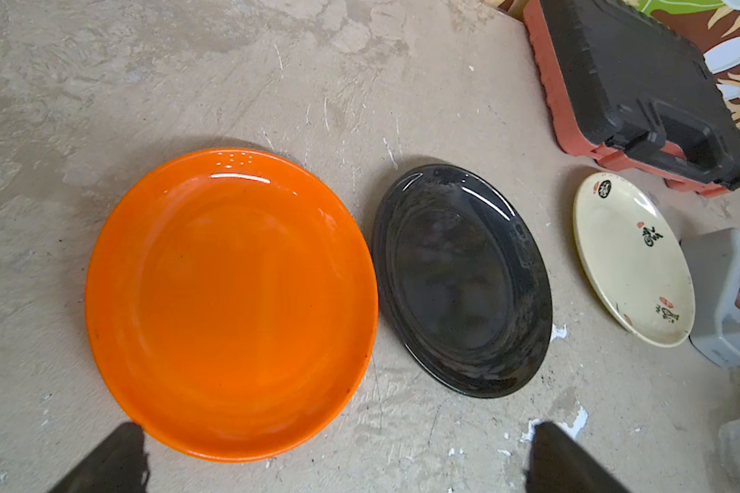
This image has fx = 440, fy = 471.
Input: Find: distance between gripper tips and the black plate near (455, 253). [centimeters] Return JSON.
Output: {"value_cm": 22.5}
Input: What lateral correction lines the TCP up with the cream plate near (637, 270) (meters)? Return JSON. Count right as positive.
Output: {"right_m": 0.283}
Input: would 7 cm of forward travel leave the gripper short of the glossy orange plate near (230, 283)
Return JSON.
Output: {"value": true}
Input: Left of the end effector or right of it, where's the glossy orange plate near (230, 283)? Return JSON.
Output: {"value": "left"}
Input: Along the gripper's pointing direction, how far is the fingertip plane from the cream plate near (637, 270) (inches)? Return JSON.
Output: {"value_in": 11.0}
